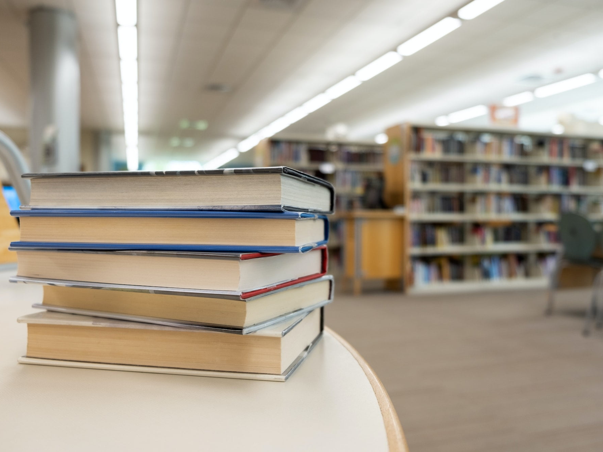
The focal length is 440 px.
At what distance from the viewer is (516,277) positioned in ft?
16.7

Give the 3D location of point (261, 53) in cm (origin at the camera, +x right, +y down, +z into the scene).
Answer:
(-53, -233, 604)

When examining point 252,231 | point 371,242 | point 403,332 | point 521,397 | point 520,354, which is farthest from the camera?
point 371,242

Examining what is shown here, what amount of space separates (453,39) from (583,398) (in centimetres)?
475

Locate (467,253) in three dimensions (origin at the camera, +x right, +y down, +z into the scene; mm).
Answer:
(1924, 314, 5085)

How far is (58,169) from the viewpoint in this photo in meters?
4.67

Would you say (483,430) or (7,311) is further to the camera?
(483,430)

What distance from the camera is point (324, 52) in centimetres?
597

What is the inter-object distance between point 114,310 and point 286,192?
21 centimetres

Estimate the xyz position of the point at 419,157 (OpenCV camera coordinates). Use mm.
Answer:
(1279, -744, 4786)

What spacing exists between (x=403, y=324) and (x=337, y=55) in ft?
13.6

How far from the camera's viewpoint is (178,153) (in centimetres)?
1491

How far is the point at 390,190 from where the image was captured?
512 cm

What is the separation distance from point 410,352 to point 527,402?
30.5 inches

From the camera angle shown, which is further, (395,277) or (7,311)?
(395,277)

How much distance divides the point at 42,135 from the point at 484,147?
187 inches

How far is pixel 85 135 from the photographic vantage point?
1192 centimetres

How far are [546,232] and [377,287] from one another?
6.99ft

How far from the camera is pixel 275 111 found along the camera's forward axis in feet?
30.4

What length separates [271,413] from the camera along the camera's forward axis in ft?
1.13

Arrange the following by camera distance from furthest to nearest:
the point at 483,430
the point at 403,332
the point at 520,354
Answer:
1. the point at 403,332
2. the point at 520,354
3. the point at 483,430

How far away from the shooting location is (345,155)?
5672mm

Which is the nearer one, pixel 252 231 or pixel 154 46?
pixel 252 231
